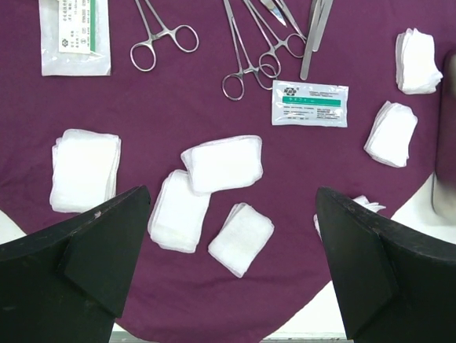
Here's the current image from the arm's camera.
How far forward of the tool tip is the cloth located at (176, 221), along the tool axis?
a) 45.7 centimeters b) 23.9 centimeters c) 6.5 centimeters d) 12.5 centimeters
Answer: c)
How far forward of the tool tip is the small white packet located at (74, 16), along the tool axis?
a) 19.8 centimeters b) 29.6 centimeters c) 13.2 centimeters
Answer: a)
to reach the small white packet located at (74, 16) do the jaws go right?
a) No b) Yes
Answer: a)
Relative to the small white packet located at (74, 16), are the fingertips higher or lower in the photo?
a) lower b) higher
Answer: a)
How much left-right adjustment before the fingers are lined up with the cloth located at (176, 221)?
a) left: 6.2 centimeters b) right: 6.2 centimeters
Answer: a)
